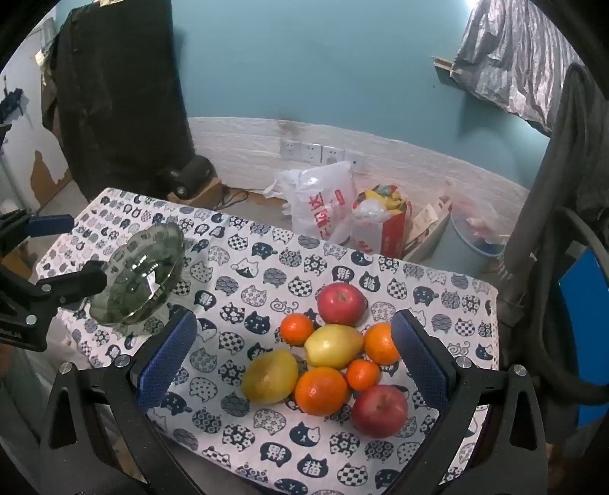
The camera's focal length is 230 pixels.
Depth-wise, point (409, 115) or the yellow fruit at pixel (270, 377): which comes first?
the yellow fruit at pixel (270, 377)

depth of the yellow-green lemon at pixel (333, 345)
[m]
0.277 m

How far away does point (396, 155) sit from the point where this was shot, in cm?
71.9 cm

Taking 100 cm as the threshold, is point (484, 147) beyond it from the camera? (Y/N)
N

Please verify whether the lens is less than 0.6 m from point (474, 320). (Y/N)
Y

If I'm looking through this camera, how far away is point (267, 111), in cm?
78.9 cm

